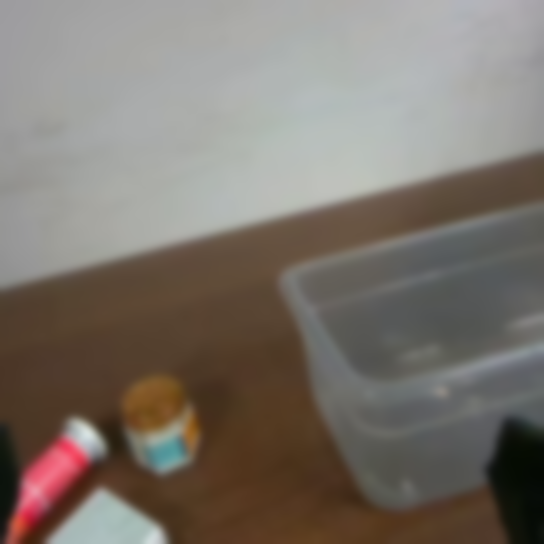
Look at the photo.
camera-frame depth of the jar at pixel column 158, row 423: 292 mm
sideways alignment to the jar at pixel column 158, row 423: Left 61 mm
